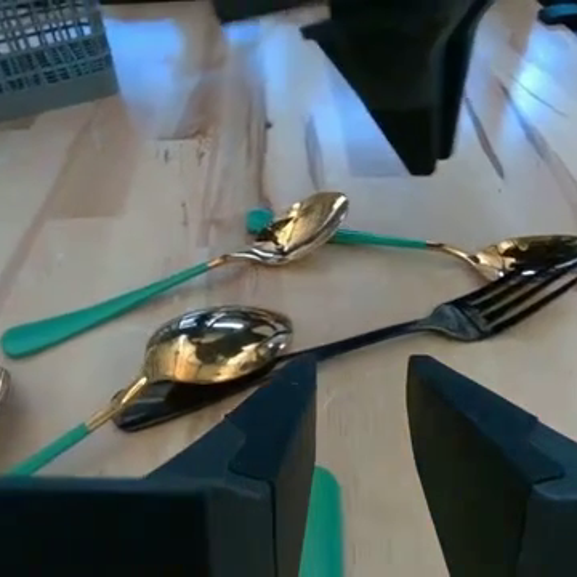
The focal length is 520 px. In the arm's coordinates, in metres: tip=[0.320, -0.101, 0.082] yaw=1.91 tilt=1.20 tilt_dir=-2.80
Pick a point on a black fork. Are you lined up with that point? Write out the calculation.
Black fork: pixel (491, 313)
Going straight down, the gripper lands at: (338, 548)
Offset right in the picture ≈ 0.073 m
Offset up in the picture ≈ 0.097 m
Picture right, in the arm's axes = (cos(yaw), sin(yaw)) = (cos(1.91), sin(1.91)) = (-0.333, 0.943)
Picture up, in the arm's axes = (-sin(yaw), cos(yaw)) = (-0.943, -0.333)
Move = offset right × picture right + offset up × picture up = 0.073 × (-0.333, 0.943) + 0.097 × (-0.943, -0.333) = (-0.116, 0.037) m
Goal = tip + move = (0.320, -0.101) + (-0.116, 0.037) = (0.204, -0.064) m
Distance to move = √((-0.116)² + 0.037²) = 0.122 m
Lined up (within 0.02 m)? 0.122 ≥ 0.02, so no
